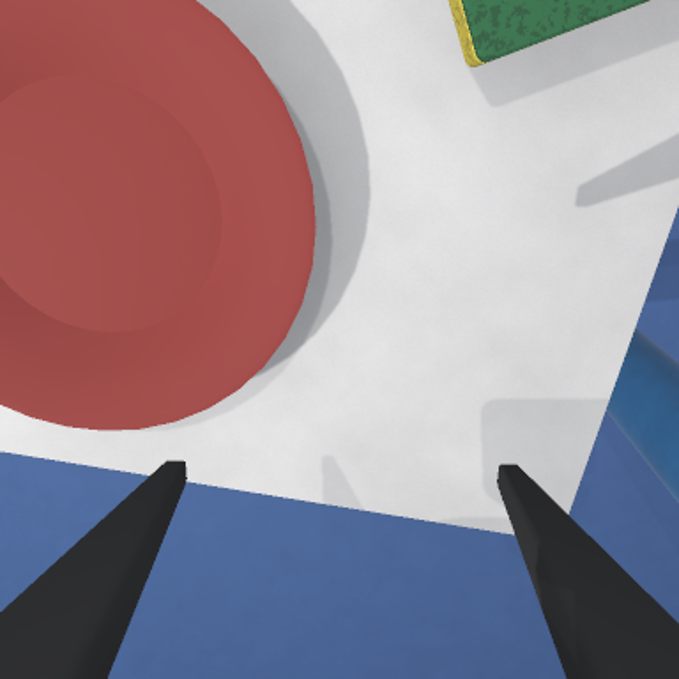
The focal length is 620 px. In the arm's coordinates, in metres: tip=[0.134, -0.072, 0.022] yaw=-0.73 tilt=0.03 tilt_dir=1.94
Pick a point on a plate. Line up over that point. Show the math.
Plate: at (101, 207)
Going straight down, the gripper lands at: (354, 323)
Offset right in the image ≈ -0.099 m
Offset up in the image ≈ 0.046 m
Image right, in the arm's axes = (cos(yaw), sin(yaw)) = (cos(-0.73), sin(-0.73)) = (0.745, -0.667)
Image up, in the arm's axes = (-sin(yaw), cos(yaw)) = (0.667, 0.745)
Move = offset right × image right + offset up × image up = -0.099 × (0.745, -0.667) + 0.046 × (0.667, 0.745) = (-0.043, 0.100) m
Goal = tip + move = (0.134, -0.072) + (-0.043, 0.100) = (0.091, 0.028) m
Length of the move = √((-0.043)² + 0.100²) = 0.109 m
Lined up before moving (within 0.02 m)? 0.109 ≥ 0.02, so no
